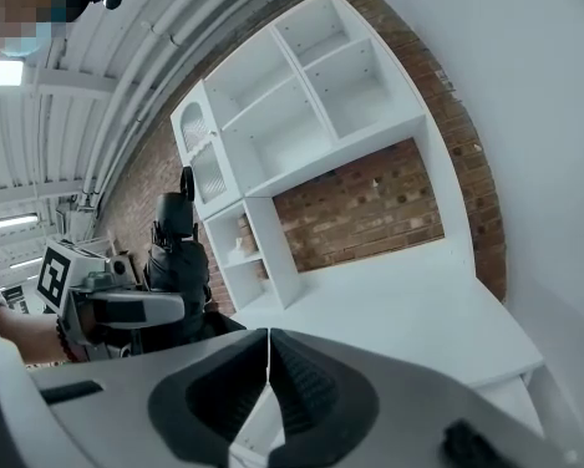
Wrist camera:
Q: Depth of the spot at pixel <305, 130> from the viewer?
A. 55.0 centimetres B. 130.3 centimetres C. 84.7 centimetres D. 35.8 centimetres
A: C.
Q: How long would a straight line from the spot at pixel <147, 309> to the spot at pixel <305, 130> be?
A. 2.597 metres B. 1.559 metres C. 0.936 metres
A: C.
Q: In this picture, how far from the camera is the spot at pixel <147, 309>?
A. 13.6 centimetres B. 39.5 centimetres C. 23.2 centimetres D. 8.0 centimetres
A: A.
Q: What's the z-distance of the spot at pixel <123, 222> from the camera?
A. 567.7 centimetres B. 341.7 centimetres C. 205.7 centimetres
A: C.
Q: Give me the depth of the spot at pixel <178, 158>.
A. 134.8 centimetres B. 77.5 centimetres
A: A.
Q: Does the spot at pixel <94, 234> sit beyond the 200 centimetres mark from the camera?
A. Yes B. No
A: A.
